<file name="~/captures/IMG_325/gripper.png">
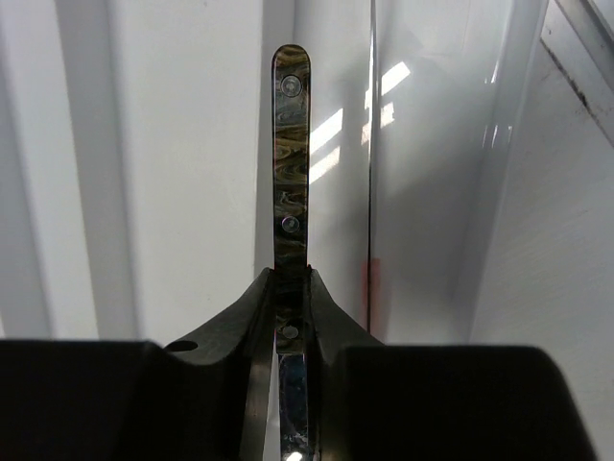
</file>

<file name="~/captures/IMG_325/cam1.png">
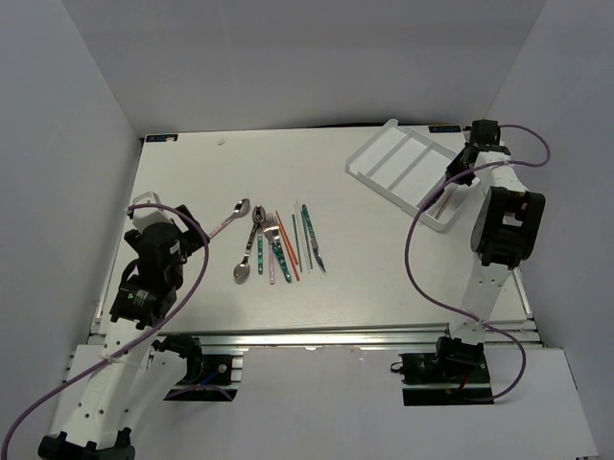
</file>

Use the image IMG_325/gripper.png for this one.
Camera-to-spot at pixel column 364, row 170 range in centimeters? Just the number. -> 18.2
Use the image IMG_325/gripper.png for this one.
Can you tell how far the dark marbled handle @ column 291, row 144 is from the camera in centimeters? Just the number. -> 12.2
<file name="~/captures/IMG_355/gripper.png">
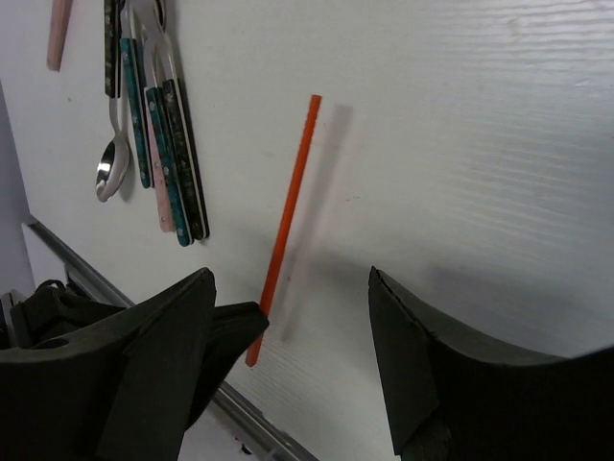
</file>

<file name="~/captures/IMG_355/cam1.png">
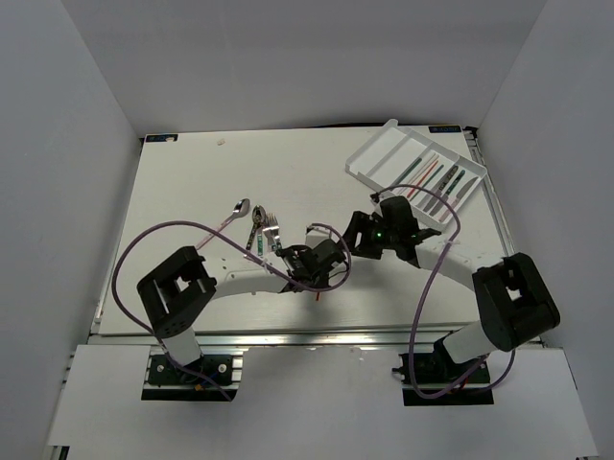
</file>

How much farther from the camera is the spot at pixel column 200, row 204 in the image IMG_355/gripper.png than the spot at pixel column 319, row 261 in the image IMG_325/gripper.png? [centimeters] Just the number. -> 8.3
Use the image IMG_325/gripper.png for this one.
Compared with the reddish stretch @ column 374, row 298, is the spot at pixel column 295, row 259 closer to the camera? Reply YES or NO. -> YES
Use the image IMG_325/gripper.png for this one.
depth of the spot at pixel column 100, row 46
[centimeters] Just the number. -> 19.5
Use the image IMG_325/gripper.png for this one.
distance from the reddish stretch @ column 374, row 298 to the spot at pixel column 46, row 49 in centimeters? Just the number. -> 22.8
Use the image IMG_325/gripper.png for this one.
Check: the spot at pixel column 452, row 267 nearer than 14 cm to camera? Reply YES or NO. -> NO
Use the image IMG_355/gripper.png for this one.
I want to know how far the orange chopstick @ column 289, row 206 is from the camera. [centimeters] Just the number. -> 21.5
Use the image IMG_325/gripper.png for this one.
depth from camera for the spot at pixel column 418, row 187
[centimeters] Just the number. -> 17.8
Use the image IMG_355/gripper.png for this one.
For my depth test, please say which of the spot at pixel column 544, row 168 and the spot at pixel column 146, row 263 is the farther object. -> spot at pixel column 146, row 263
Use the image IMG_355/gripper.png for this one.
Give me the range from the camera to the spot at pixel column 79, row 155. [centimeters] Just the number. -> 41.8
